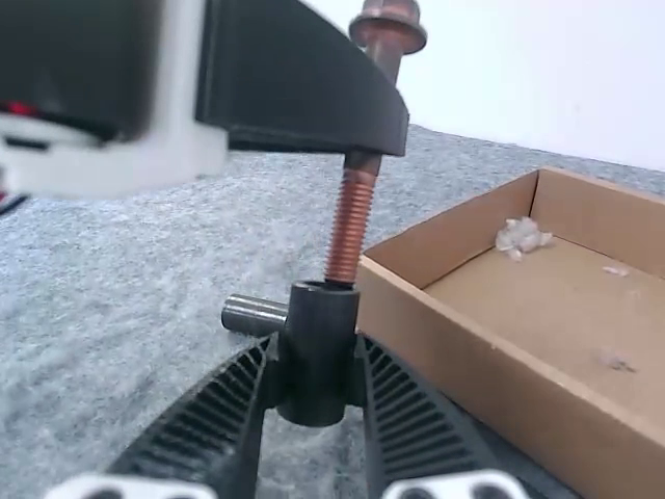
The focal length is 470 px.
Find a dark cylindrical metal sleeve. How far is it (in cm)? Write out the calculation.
Position in the image: (317, 340)
Opposite edges: (304, 425), (325, 283)
Size in the image = sqrt((325 - 304)^2 + (425 - 283)^2) = 144 px
Actual size ≈ 3.5 cm
Depth = focal length * actual size / size in the image = 470 * 3.5 / 144 = 11.4 cm
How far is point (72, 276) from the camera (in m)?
0.265
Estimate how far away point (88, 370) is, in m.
0.206
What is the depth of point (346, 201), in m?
0.112
